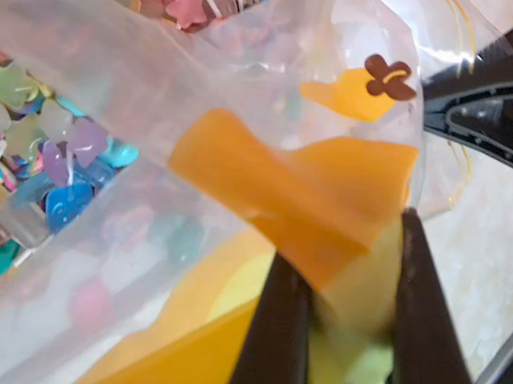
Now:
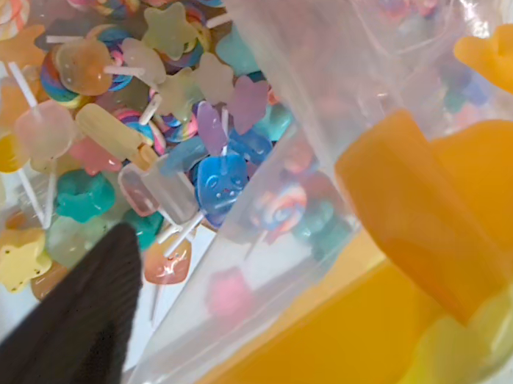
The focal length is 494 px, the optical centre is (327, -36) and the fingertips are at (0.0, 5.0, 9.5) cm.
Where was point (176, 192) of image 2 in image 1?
[28, 220]
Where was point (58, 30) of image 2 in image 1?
out of view
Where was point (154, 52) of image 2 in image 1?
out of view
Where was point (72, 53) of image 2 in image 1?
out of view
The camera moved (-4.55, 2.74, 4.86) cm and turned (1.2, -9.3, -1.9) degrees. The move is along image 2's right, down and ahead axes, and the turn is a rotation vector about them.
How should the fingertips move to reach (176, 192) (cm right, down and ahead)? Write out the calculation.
Match in image 1: (28, 220)
Lens distortion: small
Without the rotation = (28, 220) rotated by (-1.2, 9.3, 1.9) degrees = (119, 204)
Parallax in x = 119 - 176 = -57 px
Pixels from centre = 119 - 327 = -208 px
Depth = (focal length · move right - pixels from centre · move ahead) / parallax = (494 · (-4.55) - (-208) · 4.86) / (-57) = (-2247.7 - (-1010.88)) / (-57) = -1236.82 / (-57) = 21.7 cm
Right of the camera ≈ -6.7 cm
Down from the camera ≈ 9.4 cm
From the fingertips = (right, down, depth) - fingertips = (-6.7, 9.4, 21.7) - (0.0, 5.0, 9.5) = (-6.7, 4.4, 12.2) cm
If I closed now, would that point be between the fingertips? no
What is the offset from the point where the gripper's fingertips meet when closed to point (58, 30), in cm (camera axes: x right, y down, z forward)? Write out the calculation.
Match in image 1: out of view, so can't triangulate
Estimated depth ≈ 21.0 cm
Right of the camera ≈ -11.5 cm
Down from the camera ≈ 2.6 cm
From the fingertips = (right, down, depth) - fingertips = (-11.5, 2.6, 21.0) - (0.0, 5.0, 9.5) = (-11.5, -2.4, 11.5) cm
If I closed now, would that point be between the fingertips? no
